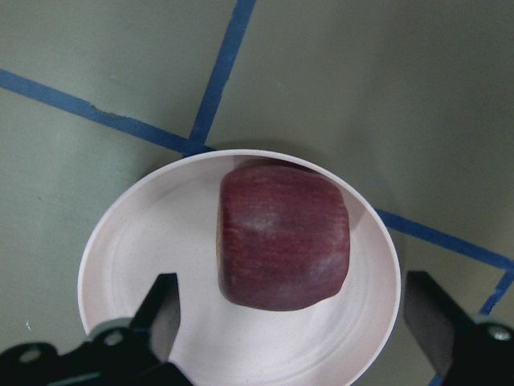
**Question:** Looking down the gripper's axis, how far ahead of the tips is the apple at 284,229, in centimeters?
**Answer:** 1.4 centimeters

